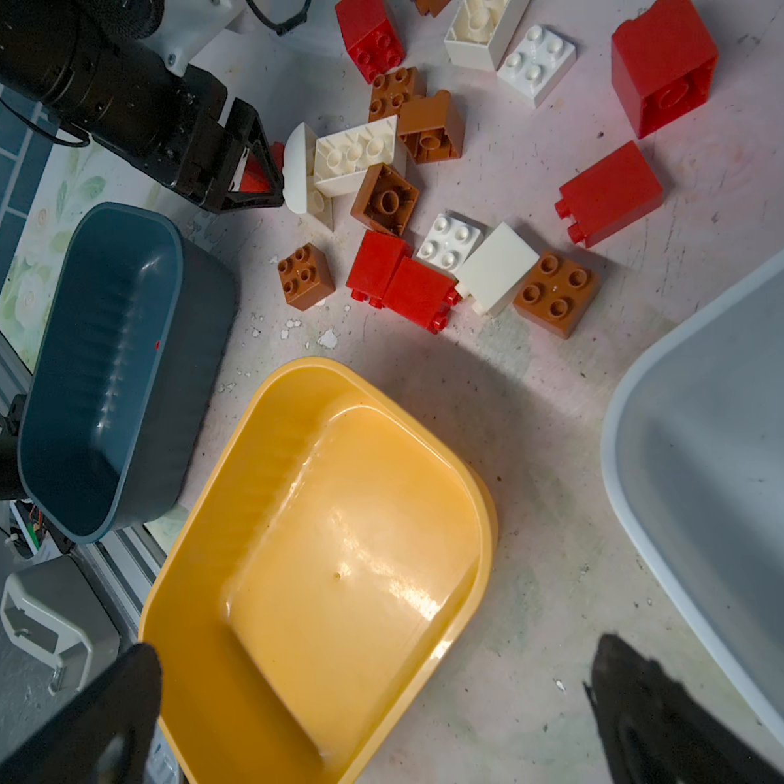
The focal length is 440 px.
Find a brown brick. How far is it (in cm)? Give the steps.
Location: (560, 287)
Edges: (526, 277), (586, 309)
Size in the image = √((586 - 526)² + (309 - 277)²) = 68 px
Real size ≈ 3.4 cm
Distance from the camera = focal length × real size / size in the image = 440 × 3.4 / 68 = 22.0 cm
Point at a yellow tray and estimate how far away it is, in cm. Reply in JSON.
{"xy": [315, 597], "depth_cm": 30.5}
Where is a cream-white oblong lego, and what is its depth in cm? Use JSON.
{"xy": [538, 63], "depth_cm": 25.9}
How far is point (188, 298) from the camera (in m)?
0.313
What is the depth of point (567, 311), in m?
0.227
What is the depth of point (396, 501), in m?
0.282
